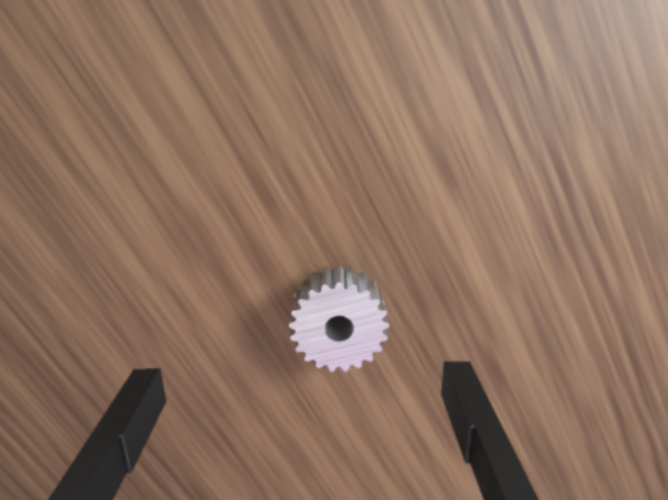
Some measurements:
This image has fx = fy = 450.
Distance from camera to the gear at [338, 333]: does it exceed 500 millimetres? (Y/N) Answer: N.
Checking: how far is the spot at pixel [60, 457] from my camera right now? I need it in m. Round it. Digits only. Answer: 0.26
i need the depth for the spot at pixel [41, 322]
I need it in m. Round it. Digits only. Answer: 0.23
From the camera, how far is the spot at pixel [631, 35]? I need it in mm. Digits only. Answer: 186
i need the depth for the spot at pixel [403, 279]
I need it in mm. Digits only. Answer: 222
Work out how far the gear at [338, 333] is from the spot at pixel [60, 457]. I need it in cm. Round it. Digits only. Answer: 18
